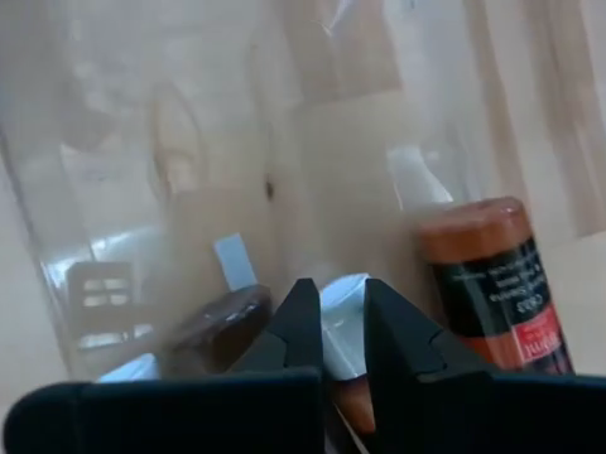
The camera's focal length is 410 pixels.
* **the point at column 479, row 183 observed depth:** 0.15 meters.
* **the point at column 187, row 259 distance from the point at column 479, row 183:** 0.11 meters.
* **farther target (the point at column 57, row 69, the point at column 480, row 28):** The point at column 480, row 28.
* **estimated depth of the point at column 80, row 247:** 0.13 meters.
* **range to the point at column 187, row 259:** 0.13 meters.
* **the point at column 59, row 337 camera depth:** 0.12 meters.
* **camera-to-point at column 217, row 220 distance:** 0.13 meters.
